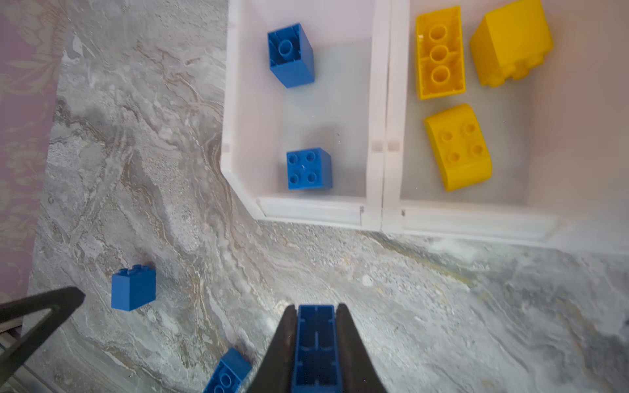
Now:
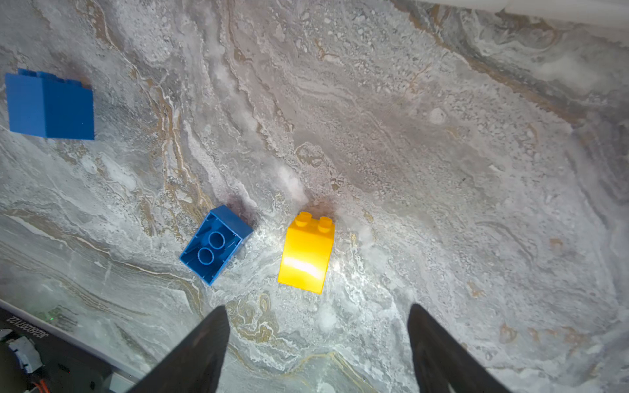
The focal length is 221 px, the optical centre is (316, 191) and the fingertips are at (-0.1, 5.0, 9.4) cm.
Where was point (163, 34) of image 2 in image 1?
[194, 235]
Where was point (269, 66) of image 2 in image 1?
[255, 251]
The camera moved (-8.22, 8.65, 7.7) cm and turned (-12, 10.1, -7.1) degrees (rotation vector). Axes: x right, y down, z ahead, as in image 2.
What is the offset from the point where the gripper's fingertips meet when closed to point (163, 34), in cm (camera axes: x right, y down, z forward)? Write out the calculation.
Match in image 1: (194, 235)
Lens distortion: small, but non-square pixels can throw off triangulation
Depth ≈ 17.0 cm
Right of the camera ≈ -11.8 cm
Down from the camera ≈ -11.3 cm
From the fingertips = (right, down, depth) - fingertips = (-11.8, -11.3, 17.0) - (-0.1, 5.0, 9.4) = (-11.7, -16.3, 7.6) cm
Between the fingers? no
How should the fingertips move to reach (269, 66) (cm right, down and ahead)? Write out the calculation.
Match in image 1: (255, 251)
Lens distortion: small, but non-square pixels can throw off triangulation
Depth ≈ 16.4 cm
Right of the camera ≈ -3.5 cm
Down from the camera ≈ -8.7 cm
From the fingertips = (right, down, depth) - fingertips = (-3.5, -8.7, 16.4) - (-0.1, 5.0, 9.4) = (-3.4, -13.7, 7.0) cm
Between the fingers? no
